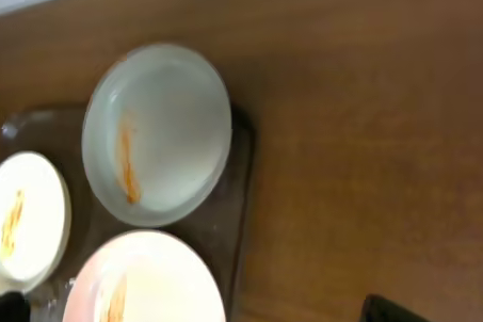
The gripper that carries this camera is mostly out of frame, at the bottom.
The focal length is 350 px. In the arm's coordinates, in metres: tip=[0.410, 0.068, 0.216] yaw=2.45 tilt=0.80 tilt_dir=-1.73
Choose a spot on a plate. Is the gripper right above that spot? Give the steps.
Plate: at (154, 280)
Where the gripper would land: (317, 283)
Gap right in the picture: about -0.160 m
Gap up in the picture: about -0.001 m
Picture right, in the arm's axes = (cos(yaw), sin(yaw)) = (cos(2.45), sin(2.45)) = (-0.770, 0.638)
Picture up, in the arm's axes = (-sin(yaw), cos(yaw)) = (-0.638, -0.770)
Move = gap right * picture right + gap up * picture up = -0.160 * (-0.770, 0.638) + (-0.001) * (-0.638, -0.770) = (0.124, -0.101) m
New position = tip + move = (0.410, 0.068) + (0.124, -0.101) = (0.534, -0.033) m
Distance to move = sqrt(0.124^2 + (-0.101)^2) = 0.160 m
Lined up (within 0.02 m)? 0.160 >= 0.02, so no
